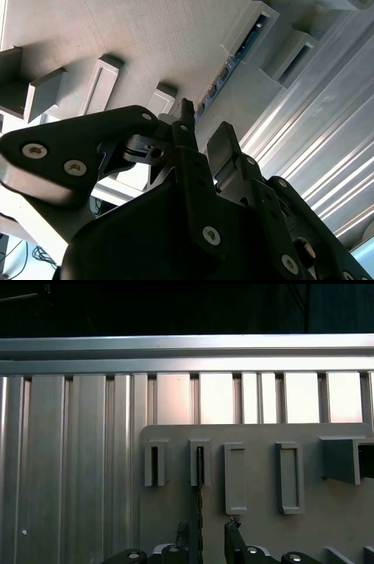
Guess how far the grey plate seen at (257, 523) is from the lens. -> Approx. 0.201 meters
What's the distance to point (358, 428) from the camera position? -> Approx. 0.207 meters
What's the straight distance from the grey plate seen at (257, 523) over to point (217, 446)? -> Approx. 0.076 meters
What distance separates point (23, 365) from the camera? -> Approx. 0.215 meters
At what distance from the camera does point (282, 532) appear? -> Approx. 0.201 meters
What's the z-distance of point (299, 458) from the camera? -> Approx. 0.192 meters
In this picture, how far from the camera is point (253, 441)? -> Approx. 0.204 meters
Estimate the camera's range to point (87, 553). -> Approx. 0.207 meters
